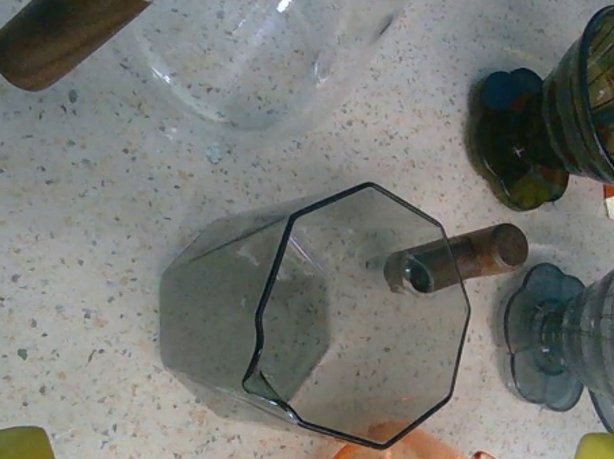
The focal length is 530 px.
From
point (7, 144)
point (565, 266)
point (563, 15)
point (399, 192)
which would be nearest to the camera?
point (7, 144)

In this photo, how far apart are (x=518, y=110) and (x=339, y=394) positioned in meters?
0.257

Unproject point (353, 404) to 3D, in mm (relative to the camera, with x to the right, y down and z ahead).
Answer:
(14, 53, 157)

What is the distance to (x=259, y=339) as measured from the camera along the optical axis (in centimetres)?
14.5

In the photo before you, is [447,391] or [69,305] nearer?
[447,391]

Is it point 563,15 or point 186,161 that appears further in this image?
point 563,15

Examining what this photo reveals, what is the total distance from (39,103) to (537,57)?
33.5 centimetres

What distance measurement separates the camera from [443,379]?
177mm

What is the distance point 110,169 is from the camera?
22.3 centimetres

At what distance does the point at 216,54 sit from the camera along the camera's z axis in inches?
10.12

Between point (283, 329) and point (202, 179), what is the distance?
116 mm

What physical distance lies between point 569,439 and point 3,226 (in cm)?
36.5

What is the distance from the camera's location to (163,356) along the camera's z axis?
0.214 m

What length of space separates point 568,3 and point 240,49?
29.8cm

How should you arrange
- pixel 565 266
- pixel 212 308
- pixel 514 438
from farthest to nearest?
pixel 565 266 → pixel 514 438 → pixel 212 308

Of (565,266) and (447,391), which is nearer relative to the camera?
(447,391)

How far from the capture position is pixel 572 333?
0.962 feet

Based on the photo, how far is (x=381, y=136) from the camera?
0.995 feet

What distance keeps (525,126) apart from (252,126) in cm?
17.4

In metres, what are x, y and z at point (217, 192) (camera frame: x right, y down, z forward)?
(-0.042, -0.017, 0.247)

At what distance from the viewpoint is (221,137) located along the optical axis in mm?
252

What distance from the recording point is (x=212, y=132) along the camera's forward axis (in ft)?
0.820

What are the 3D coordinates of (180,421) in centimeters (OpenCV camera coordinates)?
(-5.4, 8.3, 22.2)
